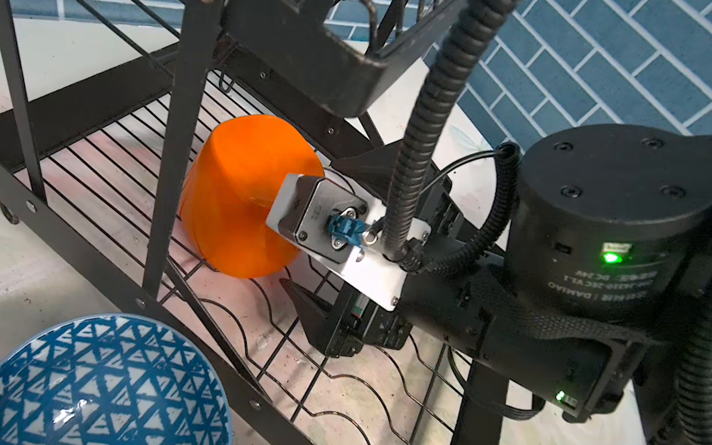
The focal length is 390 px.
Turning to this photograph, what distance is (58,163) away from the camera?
11.71 inches

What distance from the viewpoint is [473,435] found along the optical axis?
352mm

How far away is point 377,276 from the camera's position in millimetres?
206

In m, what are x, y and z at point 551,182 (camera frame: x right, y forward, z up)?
(0.064, 0.148, 0.012)

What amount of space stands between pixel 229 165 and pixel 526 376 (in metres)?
0.208

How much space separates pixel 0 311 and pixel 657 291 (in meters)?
0.357

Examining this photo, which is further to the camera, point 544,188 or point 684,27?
point 684,27

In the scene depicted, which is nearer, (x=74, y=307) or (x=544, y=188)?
(x=544, y=188)

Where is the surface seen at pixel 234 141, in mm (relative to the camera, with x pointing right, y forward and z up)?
(-91, 277, 54)

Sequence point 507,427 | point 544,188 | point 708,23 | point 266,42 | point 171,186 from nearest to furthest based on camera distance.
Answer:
point 266,42, point 544,188, point 171,186, point 507,427, point 708,23

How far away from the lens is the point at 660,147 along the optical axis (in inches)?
6.09

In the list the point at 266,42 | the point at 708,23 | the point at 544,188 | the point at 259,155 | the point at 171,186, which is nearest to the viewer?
the point at 266,42

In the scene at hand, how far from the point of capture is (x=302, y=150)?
0.308 m

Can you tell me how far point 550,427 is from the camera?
430mm

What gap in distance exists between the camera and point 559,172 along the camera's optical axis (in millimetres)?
151

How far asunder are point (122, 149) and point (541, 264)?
1.142 ft

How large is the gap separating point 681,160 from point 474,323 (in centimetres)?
9.4

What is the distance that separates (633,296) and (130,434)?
244 mm

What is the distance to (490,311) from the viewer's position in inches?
7.47

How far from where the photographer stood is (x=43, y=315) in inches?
9.37

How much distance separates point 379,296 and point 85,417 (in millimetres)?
177

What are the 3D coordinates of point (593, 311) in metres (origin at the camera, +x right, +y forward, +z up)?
(0.084, 0.156, -0.031)
